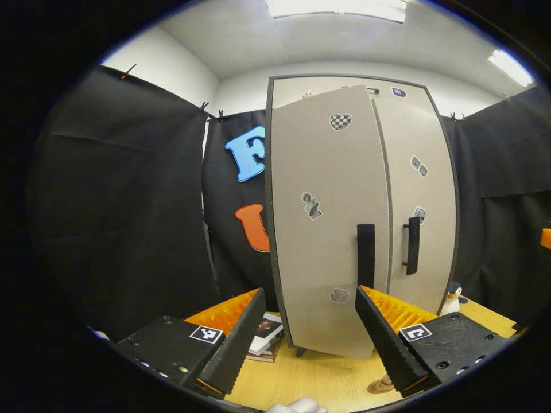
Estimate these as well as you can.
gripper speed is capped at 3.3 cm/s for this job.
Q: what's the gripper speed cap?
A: 3.3 cm/s
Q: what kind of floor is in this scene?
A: a light, wood-look floor
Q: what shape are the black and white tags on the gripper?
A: they're square.
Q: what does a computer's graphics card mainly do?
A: it handles the work of drawing images and video for the screen.
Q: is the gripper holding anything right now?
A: it doesn't look like it's gripping anything, though one of the door handles is right by its fingers.
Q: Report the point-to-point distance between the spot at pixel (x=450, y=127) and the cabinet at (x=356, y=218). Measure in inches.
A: 49.1 inches.
